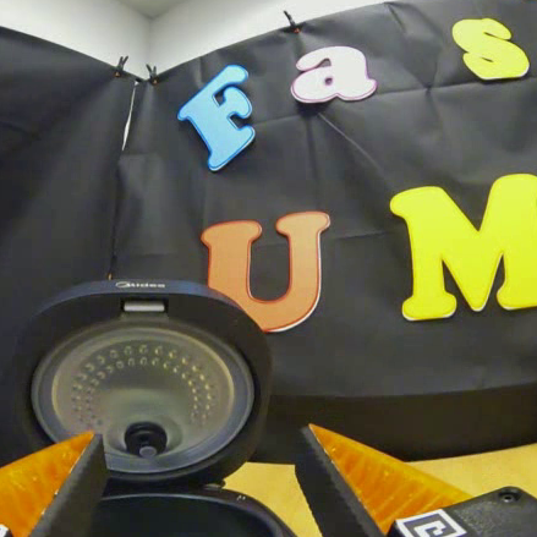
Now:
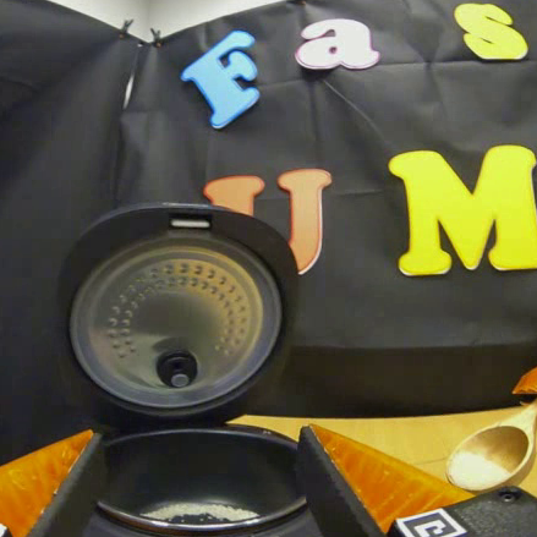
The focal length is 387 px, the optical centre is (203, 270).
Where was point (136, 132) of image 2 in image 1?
[134, 176]
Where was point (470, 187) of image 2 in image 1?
[475, 223]
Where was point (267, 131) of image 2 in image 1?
[264, 172]
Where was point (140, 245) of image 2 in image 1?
[95, 328]
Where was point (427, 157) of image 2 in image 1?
[430, 192]
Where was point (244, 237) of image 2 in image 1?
[203, 318]
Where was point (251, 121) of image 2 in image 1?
[248, 162]
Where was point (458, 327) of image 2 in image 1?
[464, 371]
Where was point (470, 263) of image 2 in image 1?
[477, 304]
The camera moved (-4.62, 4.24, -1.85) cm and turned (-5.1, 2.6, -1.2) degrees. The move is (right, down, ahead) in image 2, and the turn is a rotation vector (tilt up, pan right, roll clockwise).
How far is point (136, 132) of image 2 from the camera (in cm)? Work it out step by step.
Match in image 1: (134, 176)
Lens distortion: too large to triangulate
Depth ≈ 105.1 cm
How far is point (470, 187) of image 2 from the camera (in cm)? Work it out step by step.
Match in image 1: (475, 223)
Lens distortion: too large to triangulate
Depth ≈ 61.5 cm
